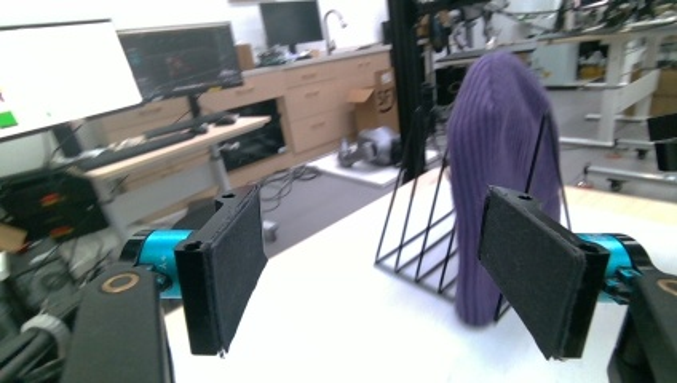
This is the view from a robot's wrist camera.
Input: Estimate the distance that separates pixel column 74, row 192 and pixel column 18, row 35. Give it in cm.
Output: Just about 133.8 centimeters.
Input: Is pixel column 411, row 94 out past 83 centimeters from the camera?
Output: yes
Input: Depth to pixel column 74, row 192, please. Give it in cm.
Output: Its depth is about 226.5 centimeters.
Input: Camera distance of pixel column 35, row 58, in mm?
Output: About 1253 millimeters.
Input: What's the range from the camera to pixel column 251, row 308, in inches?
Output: I'd estimate 15.8 inches.
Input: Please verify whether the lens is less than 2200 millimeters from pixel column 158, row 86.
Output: yes
